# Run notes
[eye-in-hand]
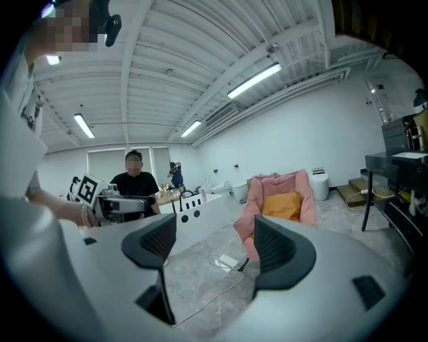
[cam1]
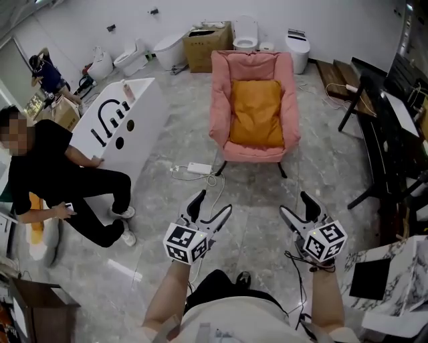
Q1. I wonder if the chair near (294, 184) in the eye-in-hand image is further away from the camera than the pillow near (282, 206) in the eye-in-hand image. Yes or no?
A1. Yes.

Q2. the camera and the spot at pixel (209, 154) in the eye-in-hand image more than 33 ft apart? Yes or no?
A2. No.

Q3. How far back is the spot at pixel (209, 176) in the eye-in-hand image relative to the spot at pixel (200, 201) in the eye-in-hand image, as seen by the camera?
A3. ~10.8 ft.

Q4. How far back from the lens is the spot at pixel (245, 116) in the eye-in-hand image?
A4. ~9.1 ft.

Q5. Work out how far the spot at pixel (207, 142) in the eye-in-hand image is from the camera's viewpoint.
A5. ~15.4 ft.

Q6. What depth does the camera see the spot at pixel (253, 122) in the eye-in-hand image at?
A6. ~9.7 ft.

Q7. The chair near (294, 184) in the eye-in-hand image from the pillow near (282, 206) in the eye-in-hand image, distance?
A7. ~1.1 ft.

